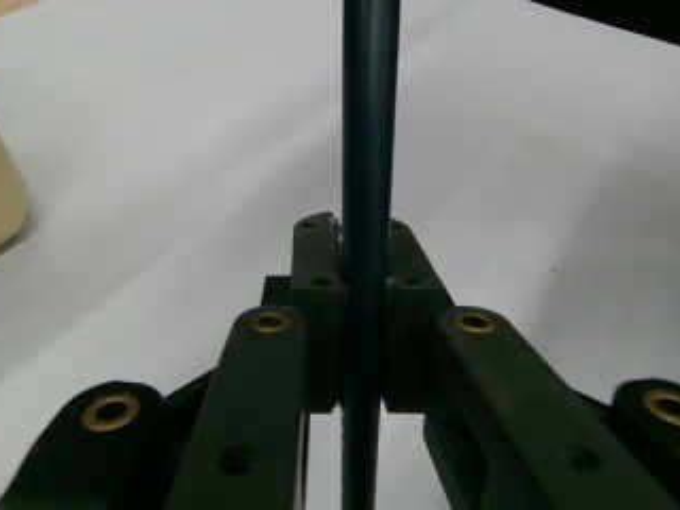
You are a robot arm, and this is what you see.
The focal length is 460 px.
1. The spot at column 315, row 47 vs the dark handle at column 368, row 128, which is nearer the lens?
The dark handle at column 368, row 128
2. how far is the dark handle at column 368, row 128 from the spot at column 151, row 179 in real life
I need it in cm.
18.5cm
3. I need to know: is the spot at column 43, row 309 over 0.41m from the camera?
No
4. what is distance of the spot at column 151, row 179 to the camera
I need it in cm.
22.1cm
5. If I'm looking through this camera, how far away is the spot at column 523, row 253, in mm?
217mm
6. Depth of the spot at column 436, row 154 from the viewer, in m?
0.257m
